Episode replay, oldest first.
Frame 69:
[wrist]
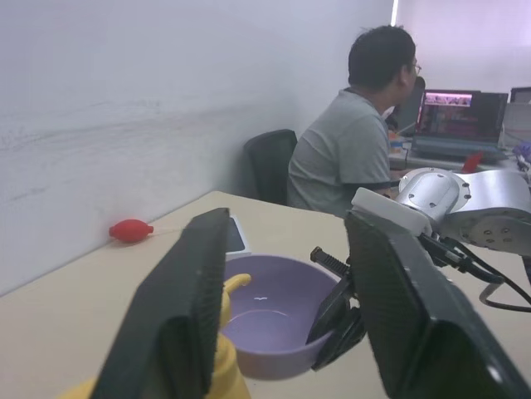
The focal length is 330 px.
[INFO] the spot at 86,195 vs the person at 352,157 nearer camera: the spot at 86,195
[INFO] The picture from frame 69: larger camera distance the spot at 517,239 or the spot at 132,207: the spot at 132,207
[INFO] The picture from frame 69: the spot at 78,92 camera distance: 58.3 cm
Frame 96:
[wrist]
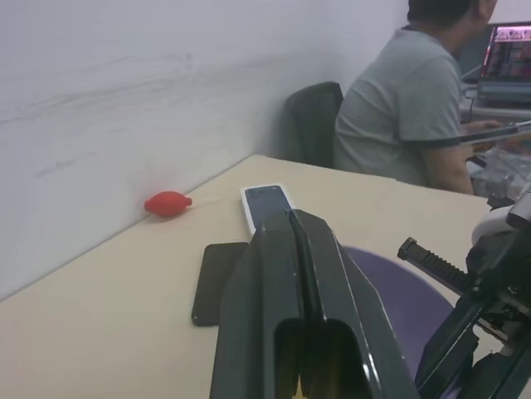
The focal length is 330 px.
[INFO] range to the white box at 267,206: 61.2 cm
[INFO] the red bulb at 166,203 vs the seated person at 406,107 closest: the red bulb
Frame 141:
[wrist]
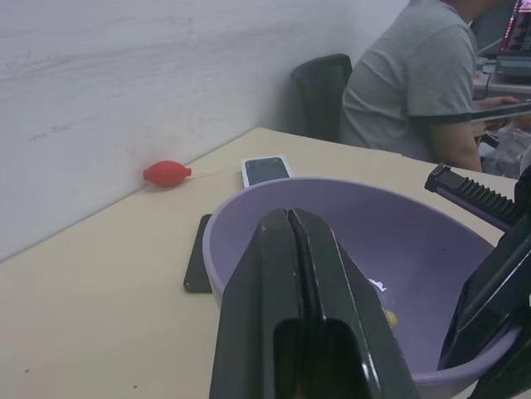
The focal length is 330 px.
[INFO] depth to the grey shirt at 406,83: 80.9 cm
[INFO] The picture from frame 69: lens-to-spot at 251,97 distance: 107.0 cm
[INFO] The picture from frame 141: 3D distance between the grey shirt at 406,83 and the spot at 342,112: 20.0 cm
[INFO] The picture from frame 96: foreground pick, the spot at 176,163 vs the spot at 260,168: the spot at 176,163
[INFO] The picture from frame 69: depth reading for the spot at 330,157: 98.2 cm
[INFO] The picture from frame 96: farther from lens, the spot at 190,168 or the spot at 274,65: the spot at 274,65
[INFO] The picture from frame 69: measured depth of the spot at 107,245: 66.3 cm
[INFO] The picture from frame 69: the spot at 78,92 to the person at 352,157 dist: 69.8 cm
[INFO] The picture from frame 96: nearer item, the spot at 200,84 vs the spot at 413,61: the spot at 200,84
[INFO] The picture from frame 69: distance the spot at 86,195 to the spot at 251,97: 63.3 cm
